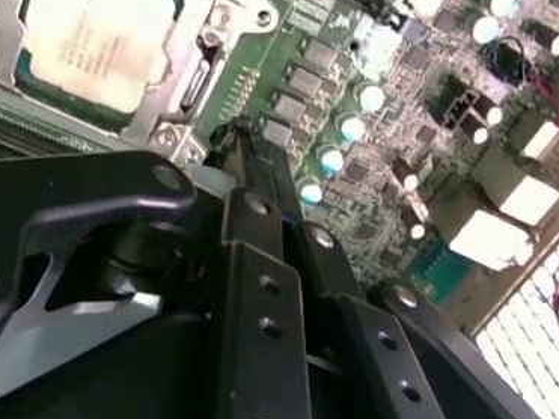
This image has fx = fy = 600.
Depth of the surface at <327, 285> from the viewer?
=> 11.3 cm
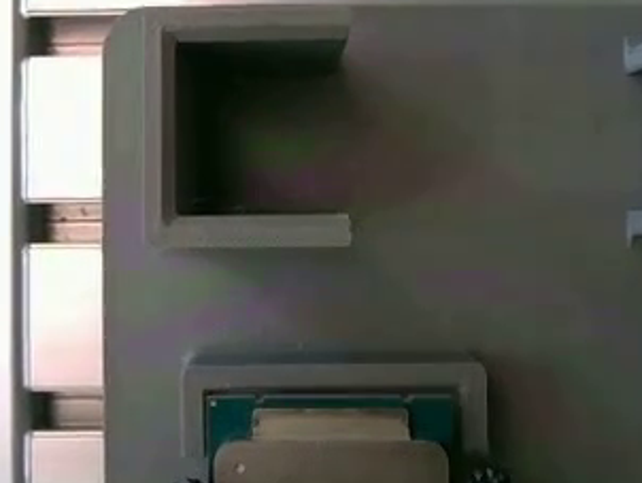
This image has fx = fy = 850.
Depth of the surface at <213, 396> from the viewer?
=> 16.3 cm
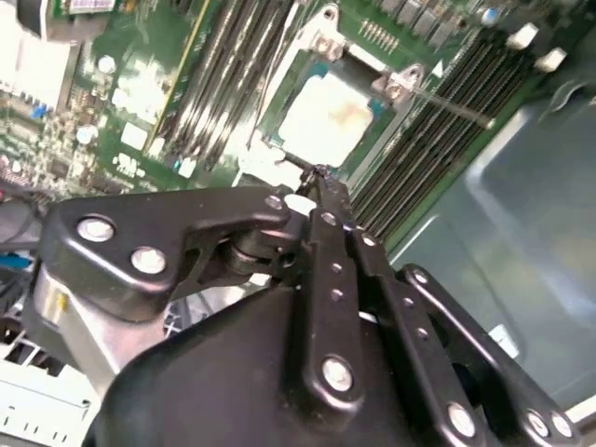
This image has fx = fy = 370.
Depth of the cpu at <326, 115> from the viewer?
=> 20.7 cm
